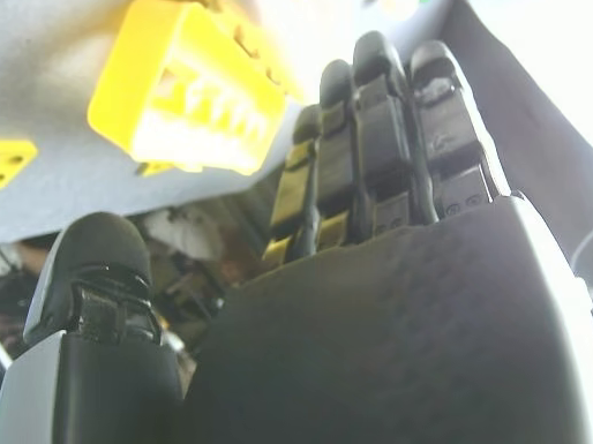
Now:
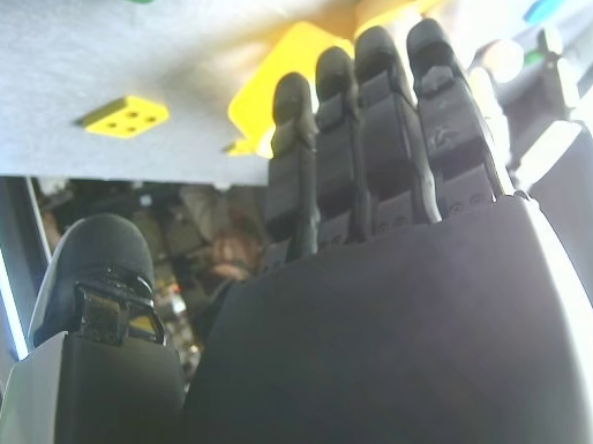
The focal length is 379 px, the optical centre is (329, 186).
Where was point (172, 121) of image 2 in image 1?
[48, 155]
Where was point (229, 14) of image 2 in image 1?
[38, 6]
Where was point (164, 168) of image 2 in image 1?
[76, 211]
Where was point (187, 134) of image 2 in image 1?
[79, 165]
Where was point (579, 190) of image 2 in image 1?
[519, 107]
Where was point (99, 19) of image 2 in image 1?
out of view
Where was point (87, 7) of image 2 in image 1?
out of view
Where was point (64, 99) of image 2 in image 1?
out of view
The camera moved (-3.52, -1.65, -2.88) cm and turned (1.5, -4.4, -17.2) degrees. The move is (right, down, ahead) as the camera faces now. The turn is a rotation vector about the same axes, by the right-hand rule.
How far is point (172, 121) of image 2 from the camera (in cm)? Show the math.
Match in image 1: (48, 155)
Lens distortion: small
Corrected for the turn = (48, 155) rotated by (-1.5, 4.4, 17.2) degrees = (110, 93)
Shift in x = 110 − 172 = -62 px
Pixels from centre = 110 − 329 = -219 px
Depth = (focal length × move right − pixels from centre × move ahead) ÷ shift = (379 × (-3.52) − (-219) × (-2.88)) ÷ (-62) = (-1334.08 − 630.72) ÷ (-62) = -1964.8 ÷ (-62) = 31.7 cm
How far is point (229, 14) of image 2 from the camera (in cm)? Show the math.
Match in image 1: (38, 6)
Lens distortion: small
Corrected for the turn = (38, 6) rotated by (-1.5, 4.4, 17.2) degrees = (144, -43)
Shift in x = 144 − 229 = -85 px
Pixels from centre = 144 − 329 = -185 px
Depth = (focal length × move right − pixels from centre × move ahead) ÷ shift = (379 × (-3.52) − (-185) × (-2.88)) ÷ (-85) = (-1334.08 − 532.8) ÷ (-85) = -1866.88 ÷ (-85) = 22.0 cm
